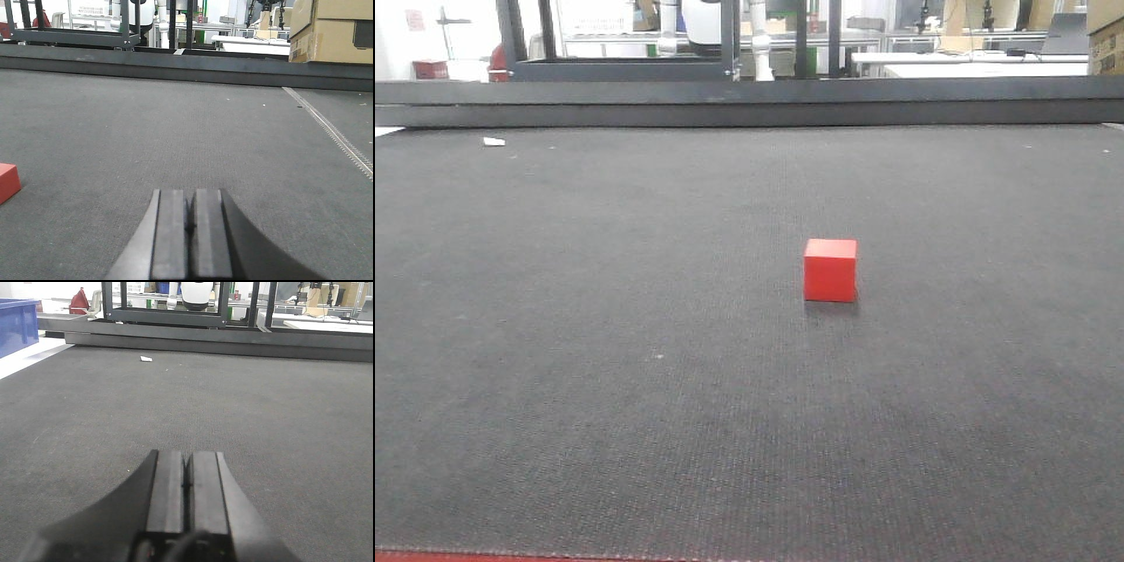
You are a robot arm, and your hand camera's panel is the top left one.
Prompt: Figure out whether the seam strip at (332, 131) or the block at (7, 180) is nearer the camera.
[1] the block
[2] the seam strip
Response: 1

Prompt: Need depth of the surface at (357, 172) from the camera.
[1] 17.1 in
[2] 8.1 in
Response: 1

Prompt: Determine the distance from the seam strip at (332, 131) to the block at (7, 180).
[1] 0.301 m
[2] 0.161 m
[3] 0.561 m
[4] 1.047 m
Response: 3

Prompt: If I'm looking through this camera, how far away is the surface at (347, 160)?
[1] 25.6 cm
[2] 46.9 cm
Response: 2

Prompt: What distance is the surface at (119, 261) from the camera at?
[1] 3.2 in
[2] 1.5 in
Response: 1

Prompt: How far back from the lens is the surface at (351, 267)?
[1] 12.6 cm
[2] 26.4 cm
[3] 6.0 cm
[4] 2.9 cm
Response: 2

